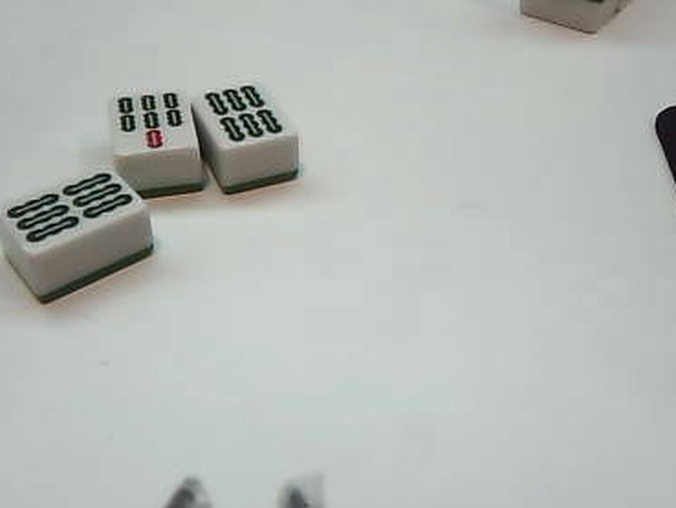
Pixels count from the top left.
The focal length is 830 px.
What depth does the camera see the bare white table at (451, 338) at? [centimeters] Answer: 27.7 cm
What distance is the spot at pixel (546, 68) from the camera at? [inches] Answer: 16.3 in
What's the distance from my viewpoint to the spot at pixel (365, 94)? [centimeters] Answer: 39.1 cm
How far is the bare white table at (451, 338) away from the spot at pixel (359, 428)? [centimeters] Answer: 4.8 cm
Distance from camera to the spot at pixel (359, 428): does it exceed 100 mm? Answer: yes
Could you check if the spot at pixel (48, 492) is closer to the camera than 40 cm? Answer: yes
